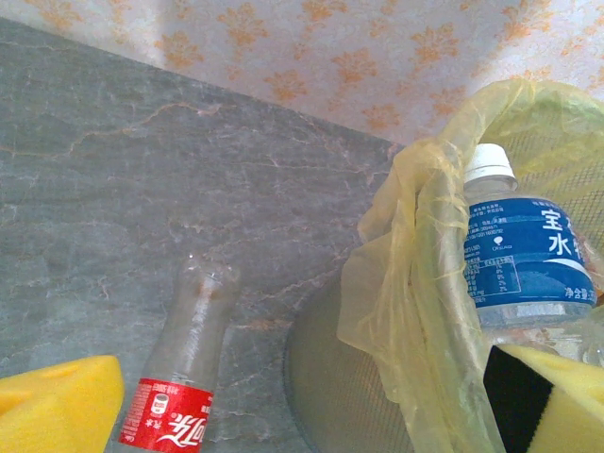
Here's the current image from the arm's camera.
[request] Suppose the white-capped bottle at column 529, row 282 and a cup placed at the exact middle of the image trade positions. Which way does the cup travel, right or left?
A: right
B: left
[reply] A
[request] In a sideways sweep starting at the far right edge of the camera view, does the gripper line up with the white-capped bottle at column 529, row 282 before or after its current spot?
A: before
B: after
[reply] A
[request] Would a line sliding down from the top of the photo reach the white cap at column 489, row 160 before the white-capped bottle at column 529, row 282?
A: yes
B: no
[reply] A
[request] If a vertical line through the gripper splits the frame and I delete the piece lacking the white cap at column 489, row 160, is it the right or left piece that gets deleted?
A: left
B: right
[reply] A
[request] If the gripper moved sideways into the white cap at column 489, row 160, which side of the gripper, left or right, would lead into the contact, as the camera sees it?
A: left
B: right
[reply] B
